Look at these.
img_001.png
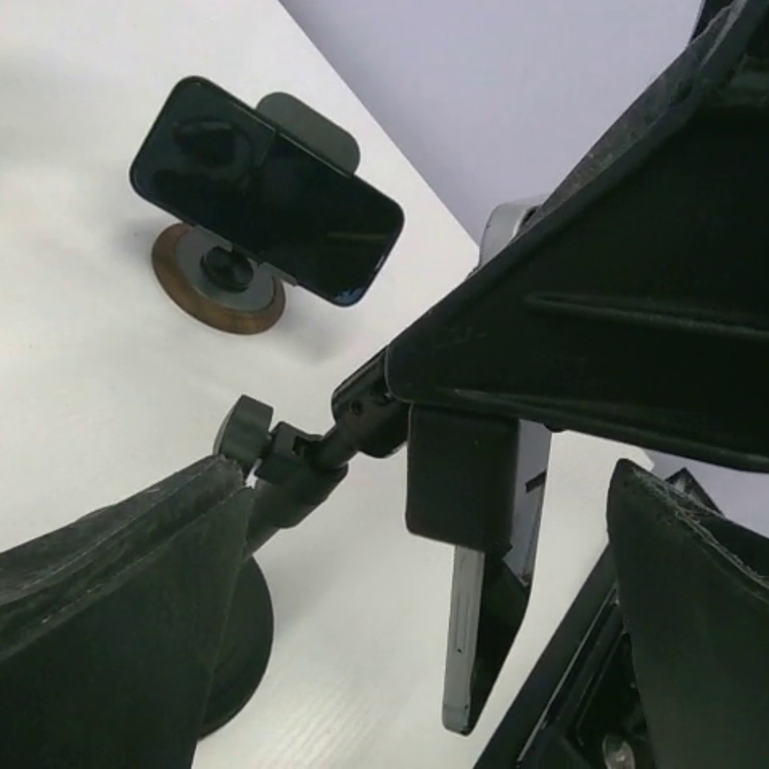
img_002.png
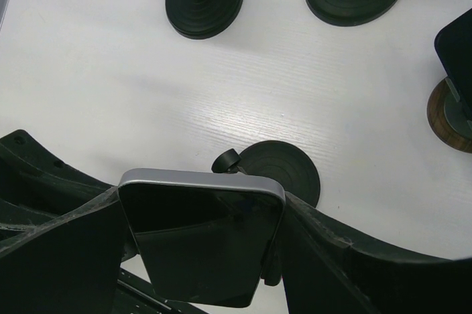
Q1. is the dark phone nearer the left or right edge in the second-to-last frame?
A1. left

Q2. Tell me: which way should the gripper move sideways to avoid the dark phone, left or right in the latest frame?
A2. left

